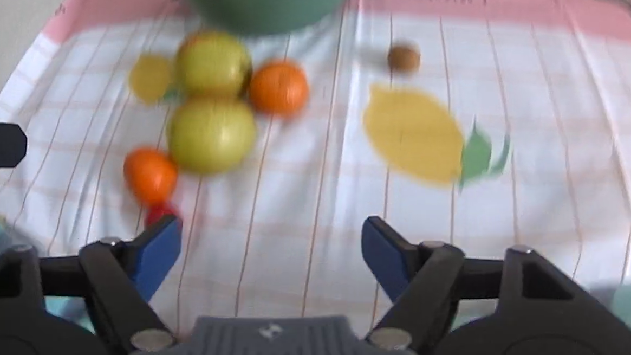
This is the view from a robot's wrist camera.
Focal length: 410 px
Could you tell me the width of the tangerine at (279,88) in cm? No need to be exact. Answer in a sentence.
The tangerine at (279,88) is approximately 5 centimeters in width.
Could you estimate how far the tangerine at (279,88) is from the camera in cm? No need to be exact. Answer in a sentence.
The estimated depth of the tangerine at (279,88) from the camera is 31 centimeters.
